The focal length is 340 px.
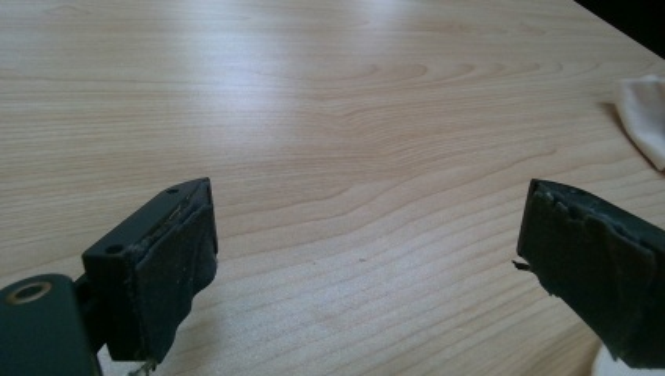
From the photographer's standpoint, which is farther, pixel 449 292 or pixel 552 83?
pixel 552 83

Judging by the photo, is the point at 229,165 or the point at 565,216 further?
the point at 229,165

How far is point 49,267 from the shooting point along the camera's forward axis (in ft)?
0.338

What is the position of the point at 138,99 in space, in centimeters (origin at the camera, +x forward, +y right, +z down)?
(15.8, -9.0, -4.1)

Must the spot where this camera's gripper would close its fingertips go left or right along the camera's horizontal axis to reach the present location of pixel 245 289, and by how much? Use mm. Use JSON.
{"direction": "left", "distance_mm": 39}

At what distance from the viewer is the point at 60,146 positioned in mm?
131

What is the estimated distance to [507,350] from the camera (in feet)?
0.408

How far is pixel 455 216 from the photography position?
161 mm

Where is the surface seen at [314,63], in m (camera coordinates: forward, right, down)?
(0.216, -0.010, -0.079)

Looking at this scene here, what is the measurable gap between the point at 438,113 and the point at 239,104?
0.401ft

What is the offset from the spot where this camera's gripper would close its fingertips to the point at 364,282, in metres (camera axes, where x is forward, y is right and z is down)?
(0.015, 0.002, 0.029)

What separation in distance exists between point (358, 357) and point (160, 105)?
0.454ft

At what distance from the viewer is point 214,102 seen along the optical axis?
169mm

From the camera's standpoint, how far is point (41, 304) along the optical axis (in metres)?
0.053

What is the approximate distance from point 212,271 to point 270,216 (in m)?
0.042

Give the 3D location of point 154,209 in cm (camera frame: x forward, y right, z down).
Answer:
(7.2, -3.8, 0.5)

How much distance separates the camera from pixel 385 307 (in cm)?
12.3

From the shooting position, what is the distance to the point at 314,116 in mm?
182

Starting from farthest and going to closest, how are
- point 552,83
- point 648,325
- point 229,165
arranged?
point 552,83, point 229,165, point 648,325

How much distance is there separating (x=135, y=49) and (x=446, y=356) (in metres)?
0.207

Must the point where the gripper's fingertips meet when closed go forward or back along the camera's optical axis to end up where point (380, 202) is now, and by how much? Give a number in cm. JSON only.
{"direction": "forward", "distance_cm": 4.2}

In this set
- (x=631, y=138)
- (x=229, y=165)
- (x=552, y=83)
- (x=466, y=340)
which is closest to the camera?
(x=466, y=340)

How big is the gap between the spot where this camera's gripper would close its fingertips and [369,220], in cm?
3.6

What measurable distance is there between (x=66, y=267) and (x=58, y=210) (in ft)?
0.075

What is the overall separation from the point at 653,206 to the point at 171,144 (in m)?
0.280

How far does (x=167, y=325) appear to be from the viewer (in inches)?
2.76

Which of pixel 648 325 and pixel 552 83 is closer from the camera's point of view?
pixel 648 325
